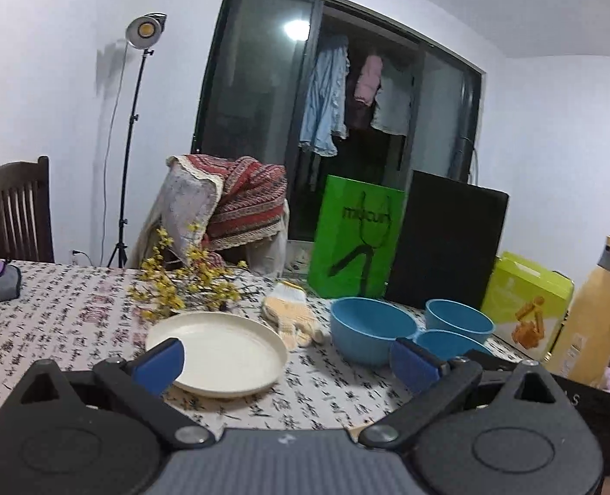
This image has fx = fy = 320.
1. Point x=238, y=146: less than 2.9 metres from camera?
Yep
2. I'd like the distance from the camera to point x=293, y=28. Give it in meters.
1.90 metres
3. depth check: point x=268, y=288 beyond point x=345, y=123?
Nope
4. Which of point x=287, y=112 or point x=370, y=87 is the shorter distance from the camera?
Point x=287, y=112
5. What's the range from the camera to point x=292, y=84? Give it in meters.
2.03 metres
